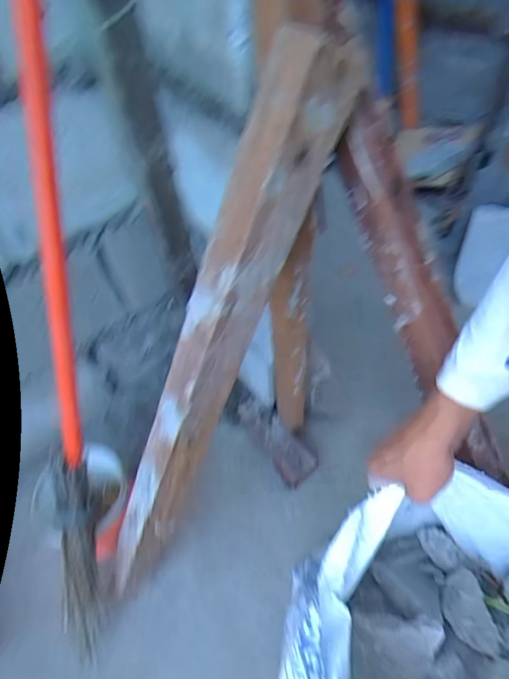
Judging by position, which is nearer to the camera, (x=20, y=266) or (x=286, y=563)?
(x=20, y=266)

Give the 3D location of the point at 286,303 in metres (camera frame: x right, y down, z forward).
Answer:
(0.044, -0.049, 0.565)

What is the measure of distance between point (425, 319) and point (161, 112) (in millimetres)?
443

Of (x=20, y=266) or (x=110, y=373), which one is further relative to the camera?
(x=110, y=373)

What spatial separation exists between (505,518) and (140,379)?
2.646 ft

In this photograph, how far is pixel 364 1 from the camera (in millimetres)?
1565

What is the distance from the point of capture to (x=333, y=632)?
365 mm

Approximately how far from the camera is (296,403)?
0.829 meters

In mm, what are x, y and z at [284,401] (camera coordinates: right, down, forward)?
(59, 120, 807)

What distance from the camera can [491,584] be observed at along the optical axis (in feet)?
1.712

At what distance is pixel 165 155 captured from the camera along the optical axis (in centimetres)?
61.8

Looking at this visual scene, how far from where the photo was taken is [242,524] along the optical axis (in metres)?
0.857

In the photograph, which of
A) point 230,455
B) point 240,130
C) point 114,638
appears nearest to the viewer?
point 240,130

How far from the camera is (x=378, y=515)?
401 mm

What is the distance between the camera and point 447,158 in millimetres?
1396

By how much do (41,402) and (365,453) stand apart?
0.727m

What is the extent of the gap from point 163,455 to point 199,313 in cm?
21.1

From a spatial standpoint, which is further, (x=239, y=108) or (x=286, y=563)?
(x=286, y=563)

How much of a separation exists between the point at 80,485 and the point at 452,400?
470 mm

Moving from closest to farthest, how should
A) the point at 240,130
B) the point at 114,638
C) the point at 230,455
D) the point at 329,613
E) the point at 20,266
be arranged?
the point at 329,613 < the point at 240,130 < the point at 20,266 < the point at 114,638 < the point at 230,455

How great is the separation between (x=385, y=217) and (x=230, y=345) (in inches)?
7.81

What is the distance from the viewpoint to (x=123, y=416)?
99.3 cm

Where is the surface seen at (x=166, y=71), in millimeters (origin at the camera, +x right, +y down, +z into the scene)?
(-108, -329, 508)
